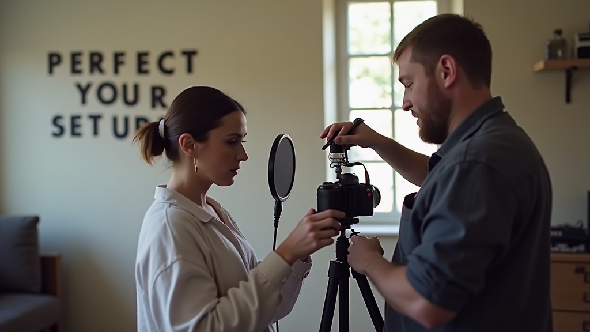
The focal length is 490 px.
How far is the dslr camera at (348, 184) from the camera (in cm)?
113.5
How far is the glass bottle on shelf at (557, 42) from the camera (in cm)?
245.9
